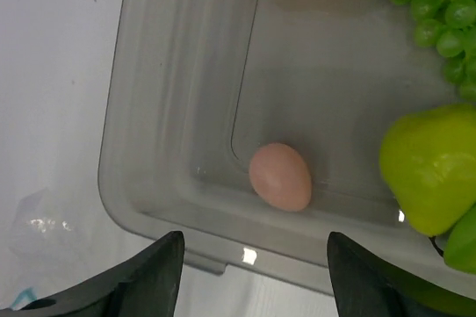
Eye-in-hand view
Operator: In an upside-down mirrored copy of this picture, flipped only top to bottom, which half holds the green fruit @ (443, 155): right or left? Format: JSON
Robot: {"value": "right"}
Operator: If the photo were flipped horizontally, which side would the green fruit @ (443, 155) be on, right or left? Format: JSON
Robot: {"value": "left"}
